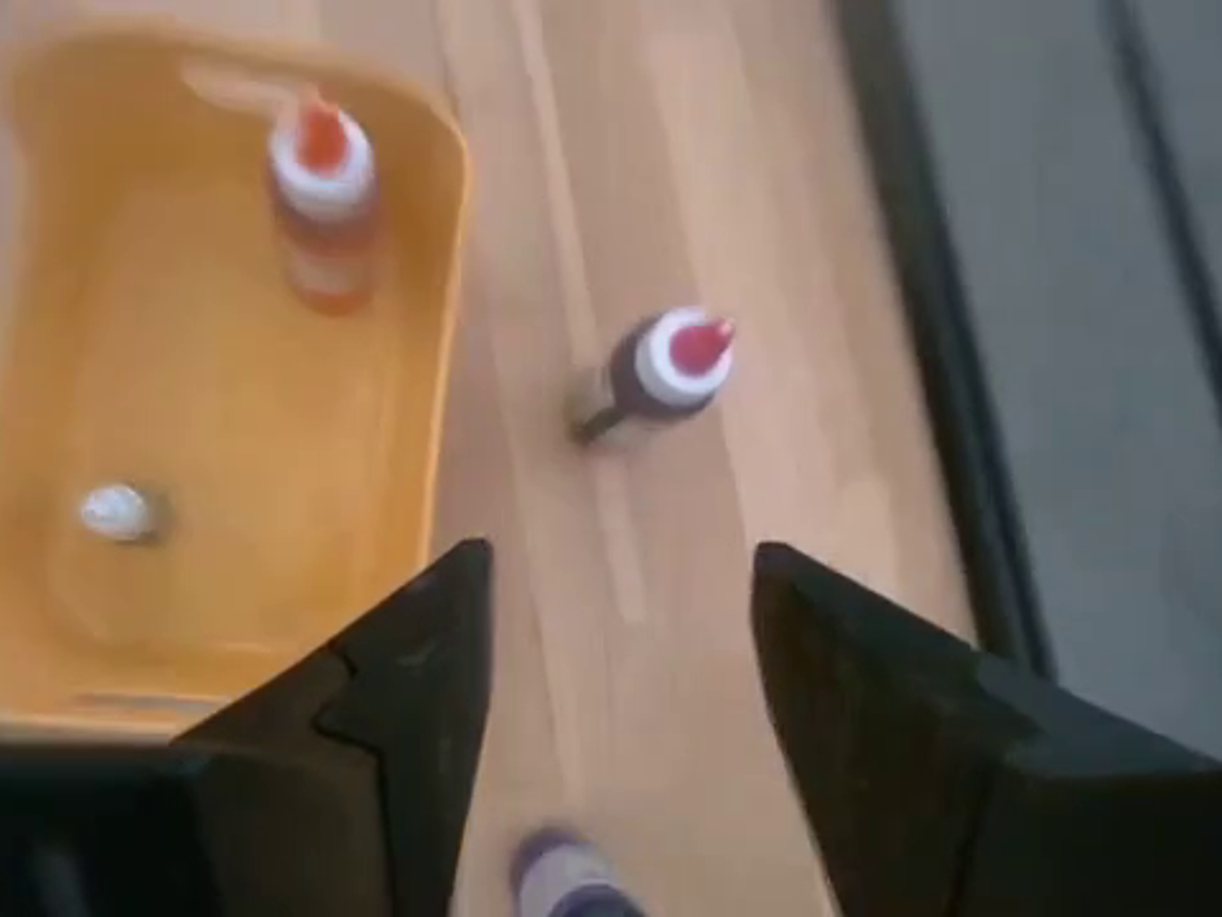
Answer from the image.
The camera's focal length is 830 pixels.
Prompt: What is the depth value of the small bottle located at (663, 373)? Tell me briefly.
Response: About 0.253 m from the camera.

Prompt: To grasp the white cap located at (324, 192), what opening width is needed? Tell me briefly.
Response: Around 0.028 m across.

